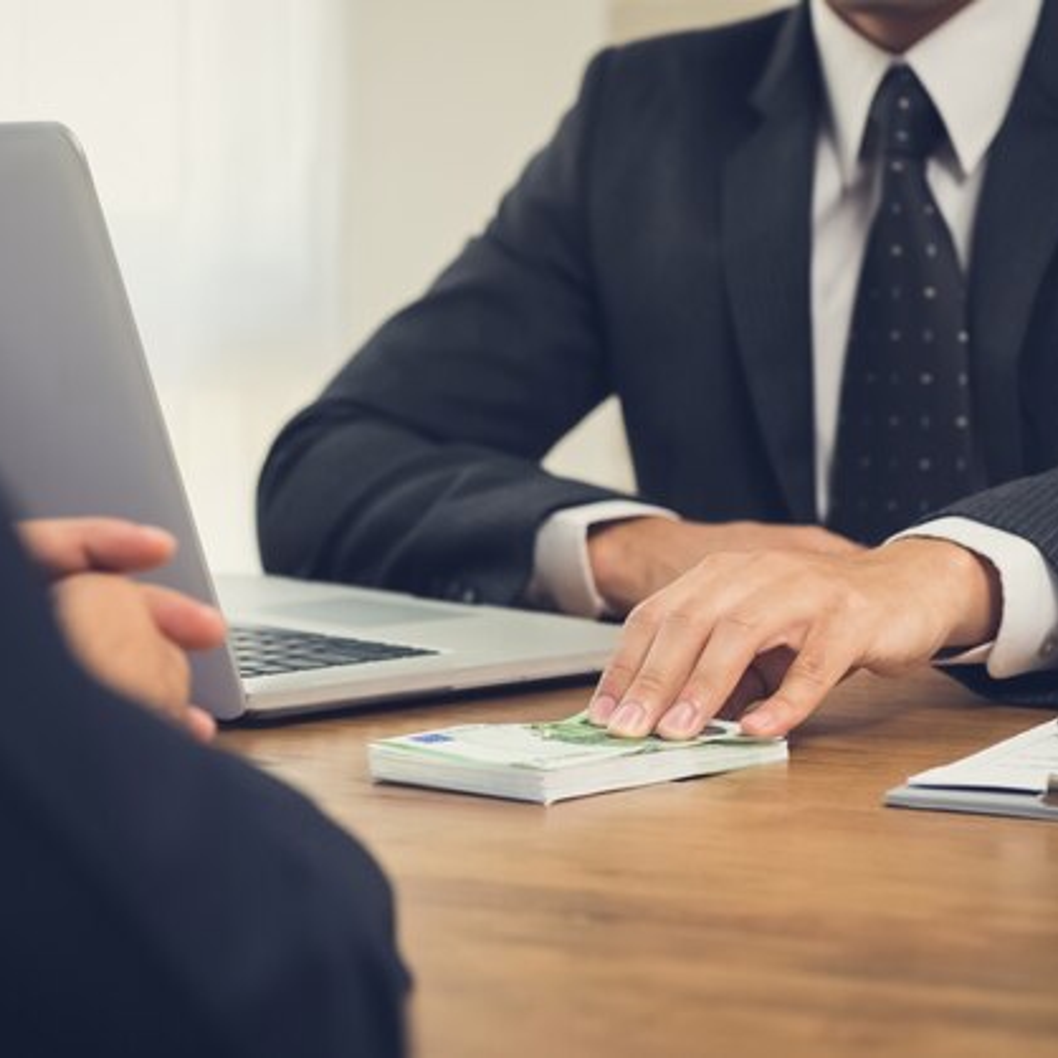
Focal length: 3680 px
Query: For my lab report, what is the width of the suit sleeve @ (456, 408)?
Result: around 0.19 metres
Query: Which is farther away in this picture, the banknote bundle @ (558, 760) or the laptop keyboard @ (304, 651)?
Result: the laptop keyboard
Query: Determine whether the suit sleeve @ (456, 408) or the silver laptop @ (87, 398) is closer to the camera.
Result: the silver laptop
